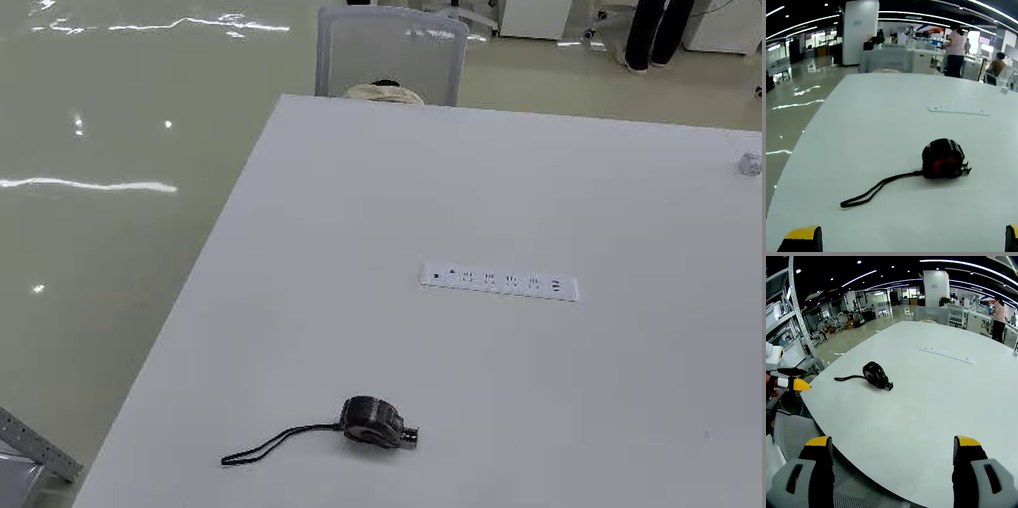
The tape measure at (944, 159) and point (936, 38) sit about 6041 mm from each other.
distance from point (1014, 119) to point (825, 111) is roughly 870 mm
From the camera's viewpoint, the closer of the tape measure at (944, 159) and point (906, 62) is the tape measure at (944, 159).
